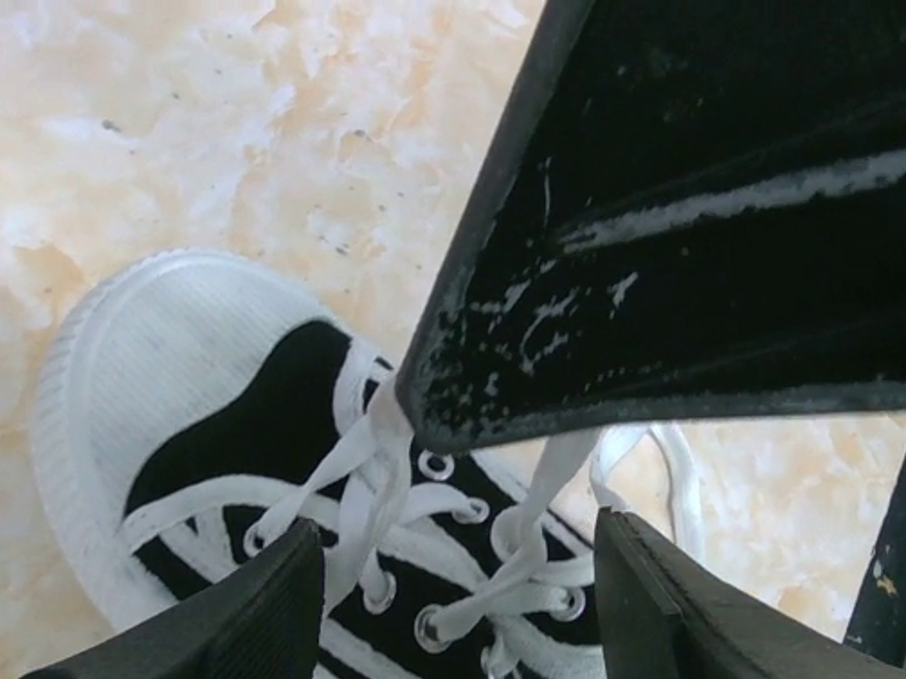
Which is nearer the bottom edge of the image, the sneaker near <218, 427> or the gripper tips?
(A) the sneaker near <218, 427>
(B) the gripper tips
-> (B)
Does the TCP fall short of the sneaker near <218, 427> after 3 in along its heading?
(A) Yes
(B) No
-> (B)
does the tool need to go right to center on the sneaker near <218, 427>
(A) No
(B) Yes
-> (A)
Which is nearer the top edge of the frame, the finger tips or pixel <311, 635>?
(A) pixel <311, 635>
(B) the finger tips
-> (B)
